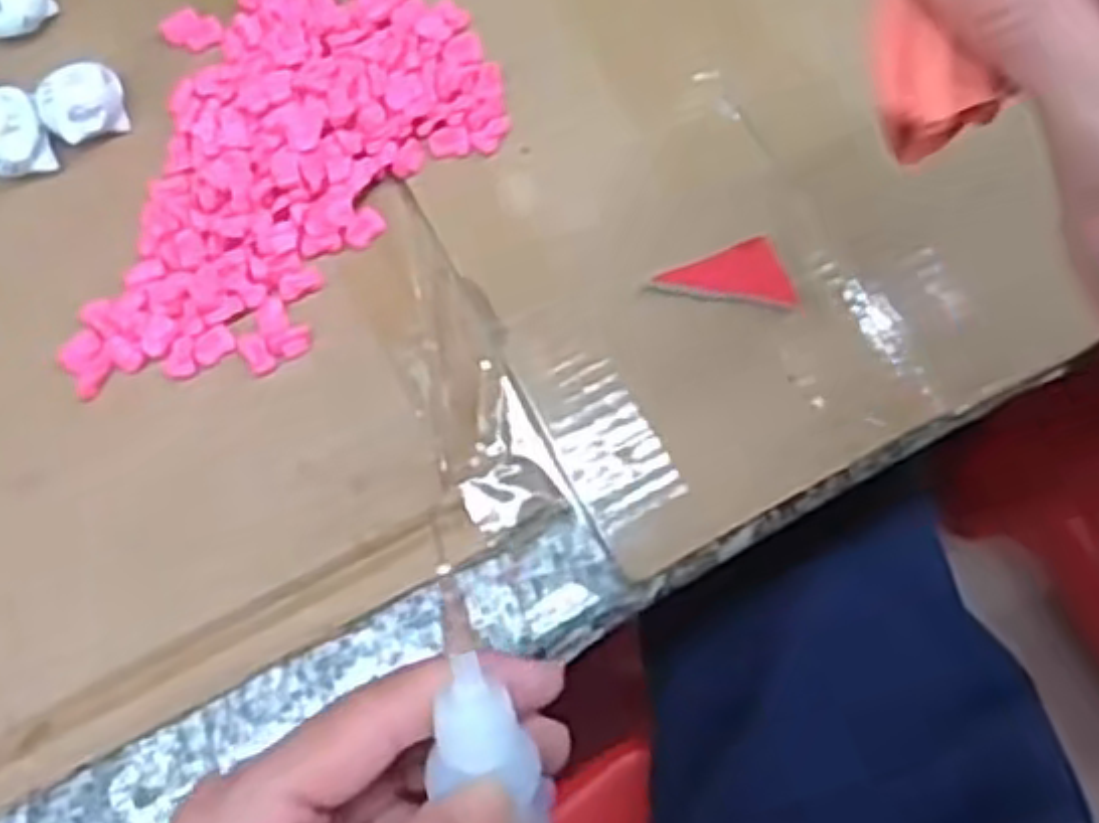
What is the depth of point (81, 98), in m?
0.351
